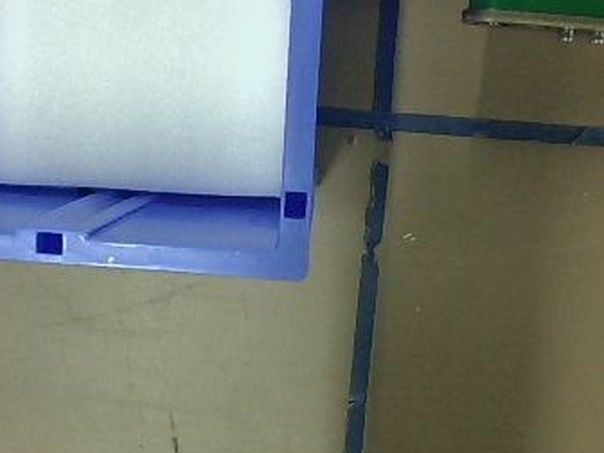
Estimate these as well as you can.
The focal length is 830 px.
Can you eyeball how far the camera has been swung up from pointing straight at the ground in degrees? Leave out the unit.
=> 8
